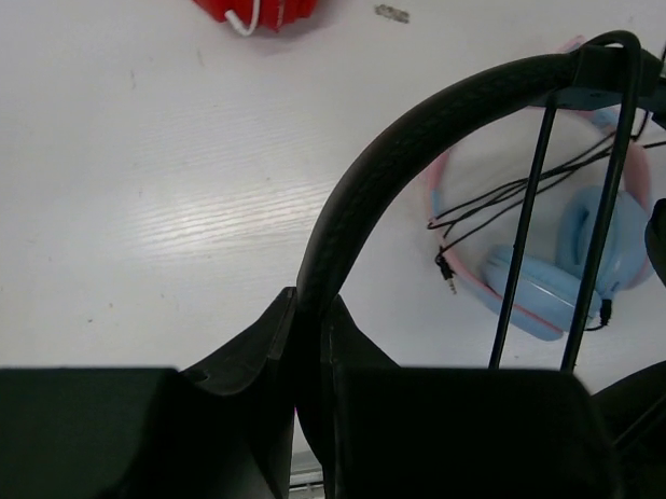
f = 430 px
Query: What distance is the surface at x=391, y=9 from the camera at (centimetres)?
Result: 36.9 centimetres
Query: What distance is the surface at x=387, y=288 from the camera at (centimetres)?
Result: 38.9 centimetres
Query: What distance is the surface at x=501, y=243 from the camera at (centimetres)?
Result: 38.1 centimetres
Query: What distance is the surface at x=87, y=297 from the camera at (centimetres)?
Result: 39.7 centimetres
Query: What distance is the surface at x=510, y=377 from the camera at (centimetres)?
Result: 3.4 centimetres
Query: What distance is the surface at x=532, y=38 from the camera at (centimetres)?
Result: 36.7 centimetres
